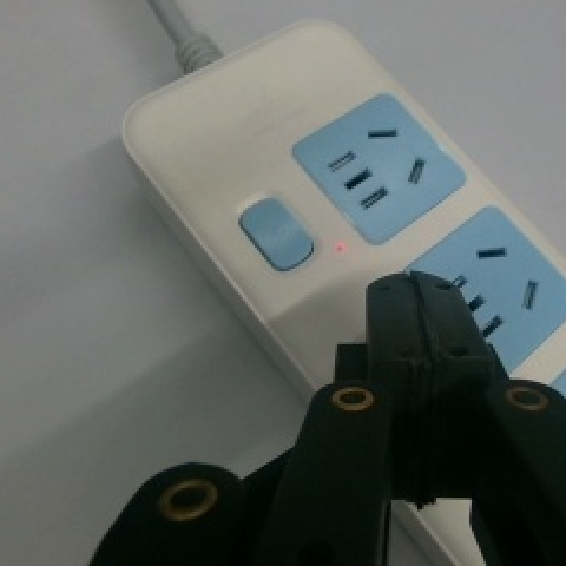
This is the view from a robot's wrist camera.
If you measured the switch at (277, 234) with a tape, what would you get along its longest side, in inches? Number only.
0.7
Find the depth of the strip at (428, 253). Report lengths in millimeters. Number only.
125
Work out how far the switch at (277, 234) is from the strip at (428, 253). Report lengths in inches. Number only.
1.4
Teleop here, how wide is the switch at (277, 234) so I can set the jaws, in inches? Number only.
0.5
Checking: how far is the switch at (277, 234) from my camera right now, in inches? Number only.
4.8
